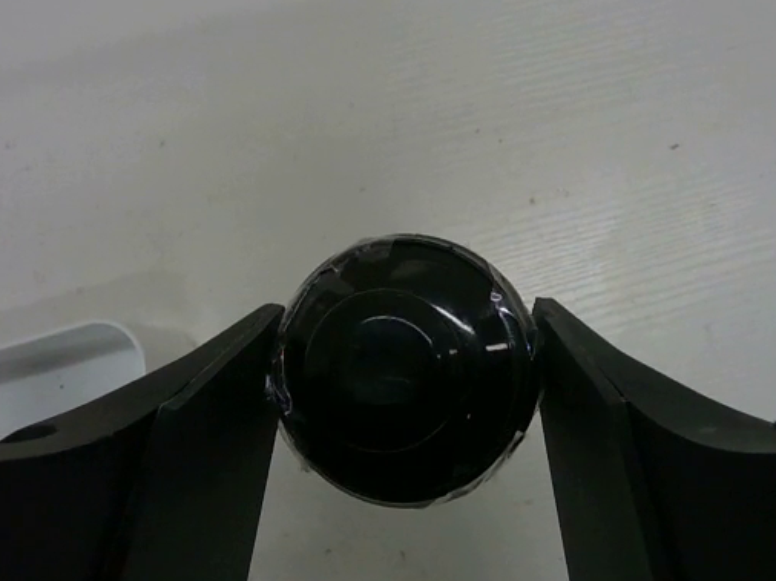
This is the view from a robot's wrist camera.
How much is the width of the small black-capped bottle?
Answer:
Around 53mm, I'd say.
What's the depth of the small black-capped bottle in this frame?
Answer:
Approximately 113mm.
